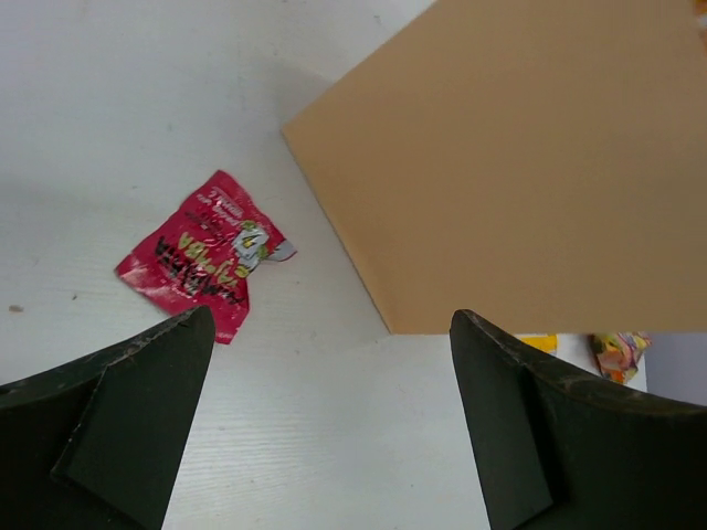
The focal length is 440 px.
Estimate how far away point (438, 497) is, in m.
0.417
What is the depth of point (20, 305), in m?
0.248
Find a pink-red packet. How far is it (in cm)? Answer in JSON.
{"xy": [197, 260], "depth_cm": 30.4}
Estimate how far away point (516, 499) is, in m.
0.092
